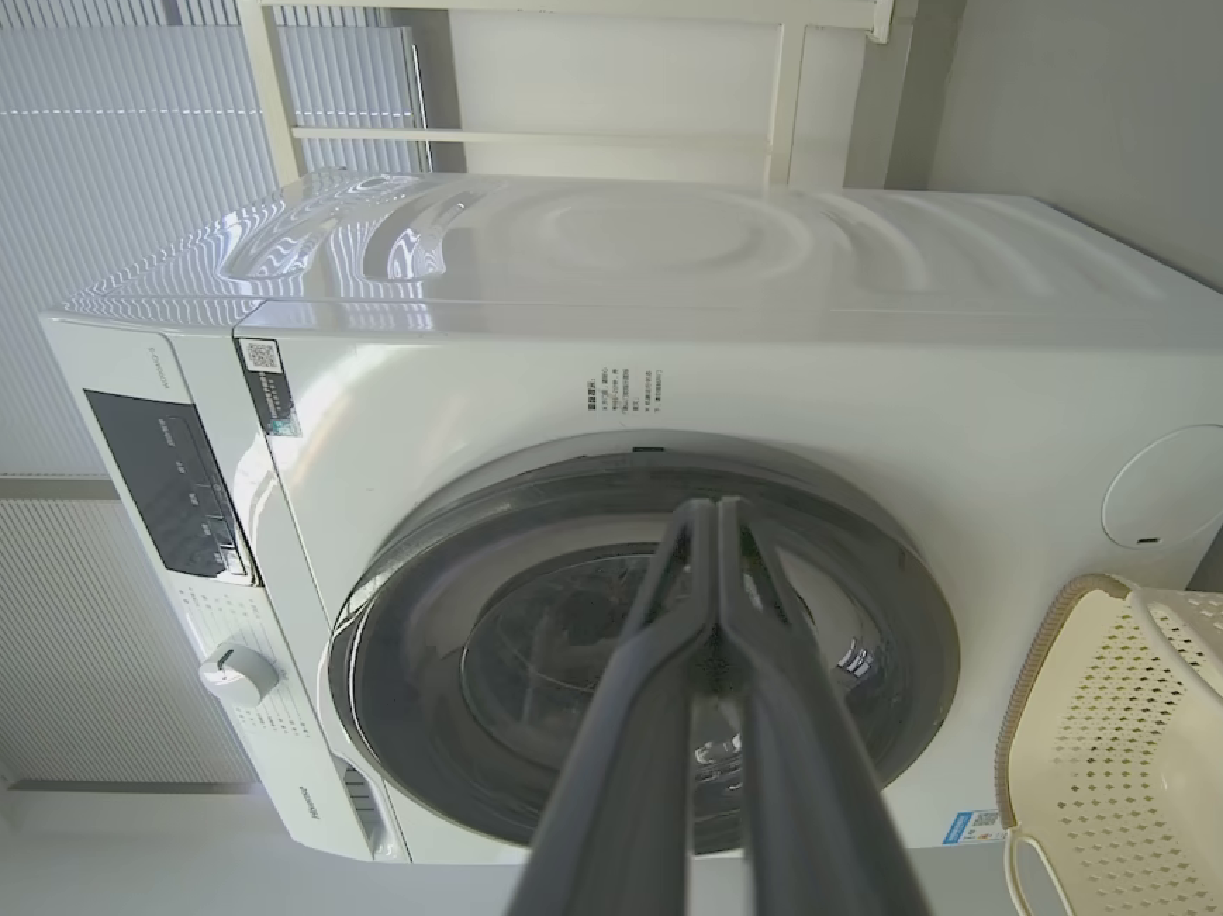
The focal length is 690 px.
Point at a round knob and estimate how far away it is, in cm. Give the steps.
Pixel: (238, 674)
Endpoints: (214, 649), (264, 699)
Size in the image = sqrt((264 - 214)**2 + (699 - 649)**2) = 71 px
Physical size ~ 5.2 cm
Depth = focal length * physical size / size in the image = 690 * 5.2 / 71 = 50.5 cm
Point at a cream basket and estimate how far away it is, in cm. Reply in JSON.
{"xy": [1202, 763], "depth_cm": 55.9}
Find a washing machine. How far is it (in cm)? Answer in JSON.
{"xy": [780, 353], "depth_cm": 40.3}
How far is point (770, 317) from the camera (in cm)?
42.1
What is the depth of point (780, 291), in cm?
45.1
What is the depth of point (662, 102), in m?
1.119
